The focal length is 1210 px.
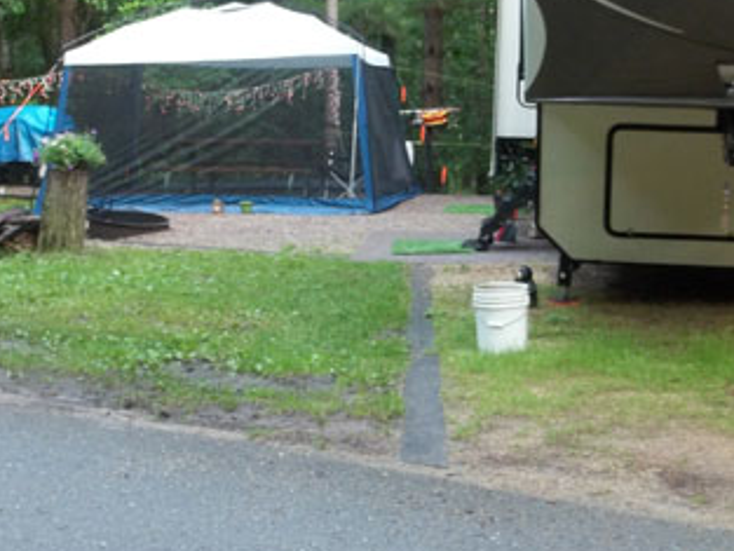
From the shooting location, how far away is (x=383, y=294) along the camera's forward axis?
948 cm

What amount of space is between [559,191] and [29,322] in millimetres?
3567

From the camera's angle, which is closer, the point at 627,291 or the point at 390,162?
the point at 627,291

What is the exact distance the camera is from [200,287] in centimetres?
973

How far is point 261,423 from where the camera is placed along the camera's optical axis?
18.7 feet

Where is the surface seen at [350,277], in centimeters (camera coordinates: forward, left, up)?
(1038, 14, -1)

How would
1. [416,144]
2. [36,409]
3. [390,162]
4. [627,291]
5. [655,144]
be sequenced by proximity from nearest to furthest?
[36,409], [655,144], [627,291], [390,162], [416,144]

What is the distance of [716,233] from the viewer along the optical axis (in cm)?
759

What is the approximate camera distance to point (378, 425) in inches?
222

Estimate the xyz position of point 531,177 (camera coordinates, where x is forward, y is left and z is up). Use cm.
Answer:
(1099, -150, 90)

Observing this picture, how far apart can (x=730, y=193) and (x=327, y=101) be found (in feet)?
33.2

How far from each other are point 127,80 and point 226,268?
6678mm

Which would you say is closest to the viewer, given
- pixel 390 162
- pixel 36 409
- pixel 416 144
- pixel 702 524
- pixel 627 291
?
pixel 702 524

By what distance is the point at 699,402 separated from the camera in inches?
233

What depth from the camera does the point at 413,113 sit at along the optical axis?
1960cm

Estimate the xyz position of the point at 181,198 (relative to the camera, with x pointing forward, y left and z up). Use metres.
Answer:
(17.22, 2.61, 1.10)

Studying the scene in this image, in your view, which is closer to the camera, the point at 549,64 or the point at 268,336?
the point at 549,64

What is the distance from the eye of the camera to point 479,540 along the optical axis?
414cm

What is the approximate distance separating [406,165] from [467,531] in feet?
48.6

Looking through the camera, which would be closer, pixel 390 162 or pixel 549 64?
pixel 549 64

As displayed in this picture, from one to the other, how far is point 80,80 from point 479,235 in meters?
6.76

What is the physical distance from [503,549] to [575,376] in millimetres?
2506

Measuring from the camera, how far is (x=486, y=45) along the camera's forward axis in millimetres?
24163
